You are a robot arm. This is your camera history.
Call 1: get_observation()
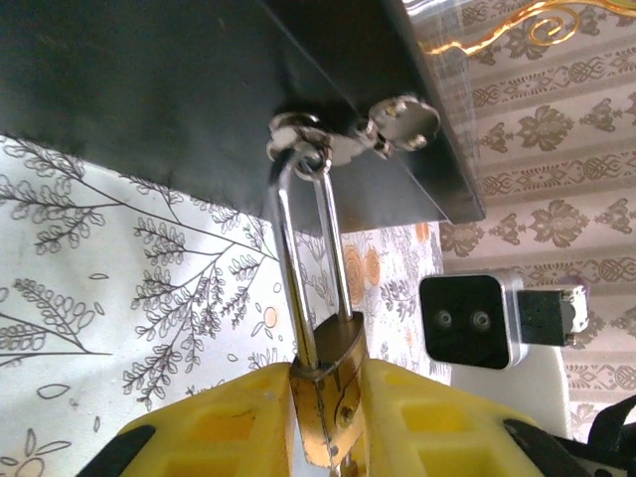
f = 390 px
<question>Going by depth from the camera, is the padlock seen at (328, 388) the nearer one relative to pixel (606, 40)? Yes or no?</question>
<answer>yes</answer>
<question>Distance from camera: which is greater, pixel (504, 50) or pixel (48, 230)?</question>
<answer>pixel (504, 50)</answer>
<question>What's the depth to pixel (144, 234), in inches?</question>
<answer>approximately 4.4 inches</answer>
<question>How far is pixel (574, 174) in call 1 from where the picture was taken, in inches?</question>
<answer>approximately 21.4 inches</answer>
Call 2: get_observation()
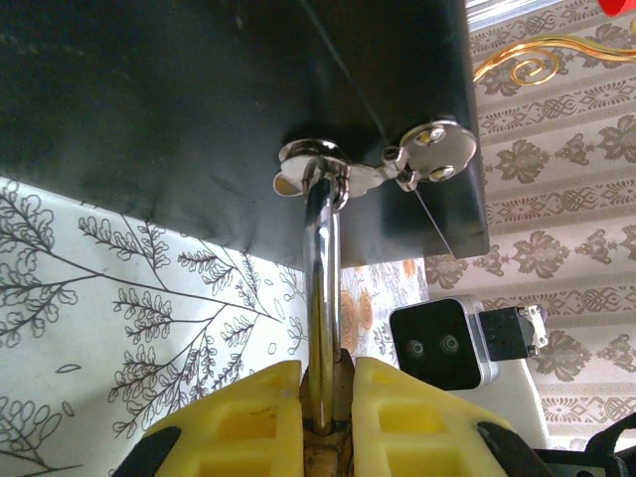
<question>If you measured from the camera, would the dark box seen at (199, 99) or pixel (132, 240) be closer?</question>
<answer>the dark box seen at (199, 99)</answer>
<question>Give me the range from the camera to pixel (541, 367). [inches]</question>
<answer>approximately 21.1 inches</answer>
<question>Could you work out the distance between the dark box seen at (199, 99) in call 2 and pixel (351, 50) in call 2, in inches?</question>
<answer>approximately 0.9 inches</answer>
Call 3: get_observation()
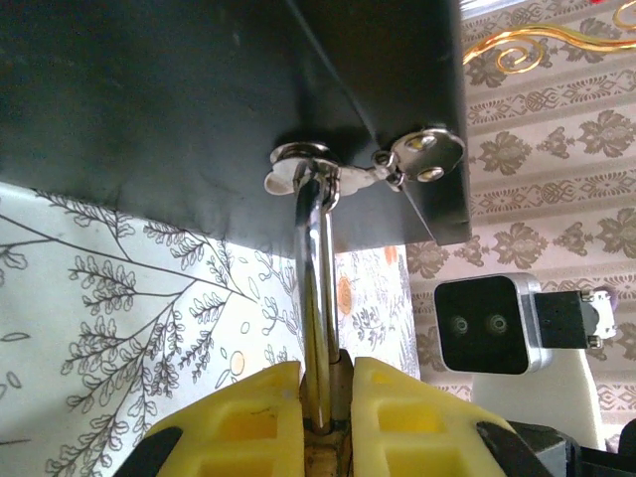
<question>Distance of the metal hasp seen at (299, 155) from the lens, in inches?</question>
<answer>approximately 2.6 inches</answer>
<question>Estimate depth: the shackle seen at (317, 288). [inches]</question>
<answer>approximately 2.5 inches</answer>
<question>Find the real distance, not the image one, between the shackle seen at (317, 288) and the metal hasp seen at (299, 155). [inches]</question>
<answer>approximately 0.9 inches</answer>
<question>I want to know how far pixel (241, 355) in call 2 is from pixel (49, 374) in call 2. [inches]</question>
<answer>approximately 2.6 inches</answer>
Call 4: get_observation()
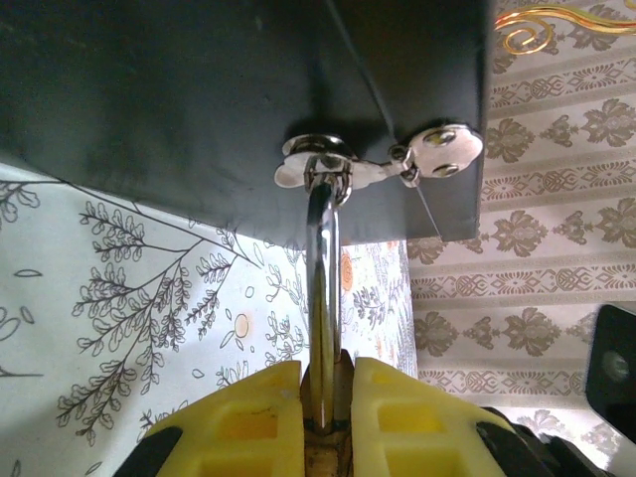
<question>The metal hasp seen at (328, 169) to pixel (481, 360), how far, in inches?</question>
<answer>approximately 22.8 inches</answer>
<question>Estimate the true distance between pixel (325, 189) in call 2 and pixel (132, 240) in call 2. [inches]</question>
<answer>approximately 2.4 inches</answer>
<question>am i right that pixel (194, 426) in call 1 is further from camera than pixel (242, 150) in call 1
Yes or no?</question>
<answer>no</answer>
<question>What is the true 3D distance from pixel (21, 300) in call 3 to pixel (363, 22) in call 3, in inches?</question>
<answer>approximately 3.2 inches</answer>
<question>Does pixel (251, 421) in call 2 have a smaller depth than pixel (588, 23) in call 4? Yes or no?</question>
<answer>yes</answer>
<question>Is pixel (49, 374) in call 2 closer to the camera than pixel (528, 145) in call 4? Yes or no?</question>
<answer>yes</answer>
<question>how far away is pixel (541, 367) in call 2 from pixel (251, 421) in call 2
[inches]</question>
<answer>approximately 22.9 inches</answer>
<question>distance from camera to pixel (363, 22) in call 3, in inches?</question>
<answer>approximately 1.6 inches</answer>
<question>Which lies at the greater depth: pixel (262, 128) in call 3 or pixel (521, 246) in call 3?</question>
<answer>pixel (521, 246) in call 3</answer>
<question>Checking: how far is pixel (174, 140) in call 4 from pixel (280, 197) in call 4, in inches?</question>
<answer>approximately 1.5 inches</answer>
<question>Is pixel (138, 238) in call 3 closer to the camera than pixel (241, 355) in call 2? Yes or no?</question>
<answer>yes</answer>
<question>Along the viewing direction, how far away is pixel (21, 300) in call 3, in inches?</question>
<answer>approximately 3.0 inches</answer>
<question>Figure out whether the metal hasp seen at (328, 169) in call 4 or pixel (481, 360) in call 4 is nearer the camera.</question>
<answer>the metal hasp seen at (328, 169) in call 4</answer>
